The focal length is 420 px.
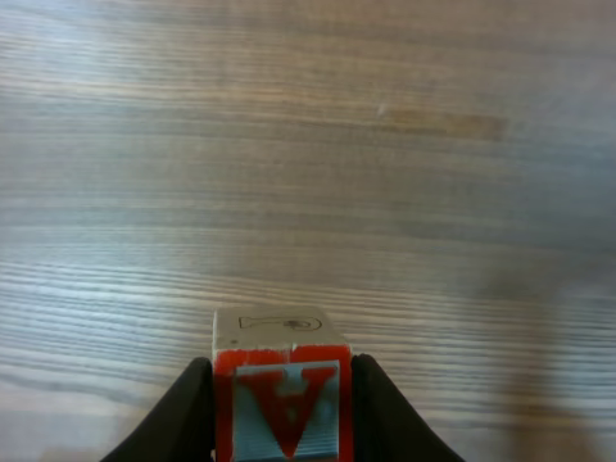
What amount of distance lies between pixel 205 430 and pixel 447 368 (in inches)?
12.51

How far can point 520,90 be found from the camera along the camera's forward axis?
0.923ft

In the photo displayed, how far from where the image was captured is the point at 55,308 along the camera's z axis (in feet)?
1.037

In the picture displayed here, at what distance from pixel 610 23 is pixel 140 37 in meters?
0.295

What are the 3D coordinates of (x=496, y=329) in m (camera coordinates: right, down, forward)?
(0.154, 0.081, 0.349)

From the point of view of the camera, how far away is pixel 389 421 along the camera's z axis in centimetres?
6.5

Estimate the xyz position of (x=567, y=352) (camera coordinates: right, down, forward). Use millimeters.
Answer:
(219, 103, 362)

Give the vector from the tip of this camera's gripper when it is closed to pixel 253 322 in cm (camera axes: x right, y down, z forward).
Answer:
(-0.7, -1.1, 0.7)

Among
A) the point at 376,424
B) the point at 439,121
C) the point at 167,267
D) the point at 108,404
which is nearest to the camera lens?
the point at 376,424

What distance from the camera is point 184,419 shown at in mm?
67

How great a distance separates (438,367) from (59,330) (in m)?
0.315

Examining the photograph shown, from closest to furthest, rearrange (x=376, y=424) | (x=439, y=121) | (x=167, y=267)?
(x=376, y=424), (x=439, y=121), (x=167, y=267)

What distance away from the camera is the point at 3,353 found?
1.075ft

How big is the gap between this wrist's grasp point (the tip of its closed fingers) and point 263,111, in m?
0.214

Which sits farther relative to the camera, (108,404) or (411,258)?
(108,404)

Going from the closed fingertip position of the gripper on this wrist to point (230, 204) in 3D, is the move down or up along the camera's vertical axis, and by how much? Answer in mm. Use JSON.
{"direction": "up", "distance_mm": 53}

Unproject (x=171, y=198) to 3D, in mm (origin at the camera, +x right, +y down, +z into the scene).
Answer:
(-97, -23, 291)

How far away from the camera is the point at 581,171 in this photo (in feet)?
0.999

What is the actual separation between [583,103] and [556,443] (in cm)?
31.1

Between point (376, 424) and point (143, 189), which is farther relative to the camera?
point (143, 189)

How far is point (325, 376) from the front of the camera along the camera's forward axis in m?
0.085

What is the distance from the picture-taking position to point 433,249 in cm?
31.9

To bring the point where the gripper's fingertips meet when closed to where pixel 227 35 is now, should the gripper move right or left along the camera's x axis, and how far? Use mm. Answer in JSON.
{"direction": "left", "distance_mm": 44}

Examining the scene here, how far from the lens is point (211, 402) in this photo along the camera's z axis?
0.289 feet

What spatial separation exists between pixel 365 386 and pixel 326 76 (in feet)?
0.756

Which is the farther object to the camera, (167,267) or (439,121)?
(167,267)

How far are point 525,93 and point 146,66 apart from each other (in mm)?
248
